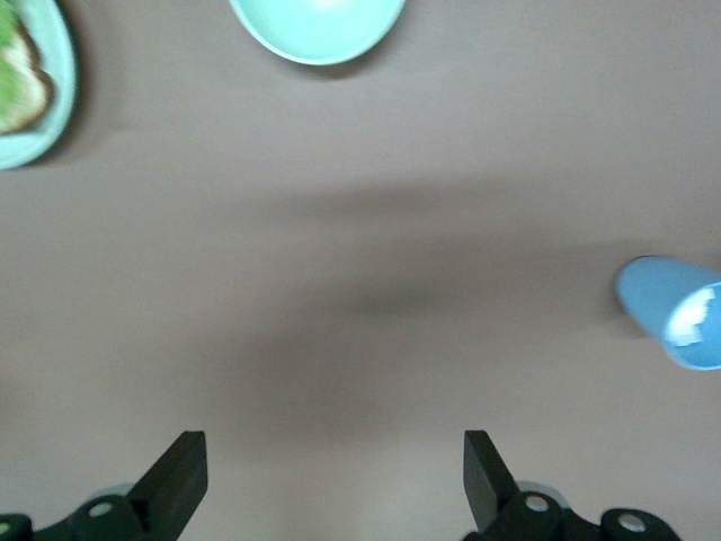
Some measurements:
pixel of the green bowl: <316, 21>
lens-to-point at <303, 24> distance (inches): 14.0
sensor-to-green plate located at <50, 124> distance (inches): 15.3
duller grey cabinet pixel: Not found.
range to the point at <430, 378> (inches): 18.9
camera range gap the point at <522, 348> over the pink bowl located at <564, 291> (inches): No pink bowl in this image.
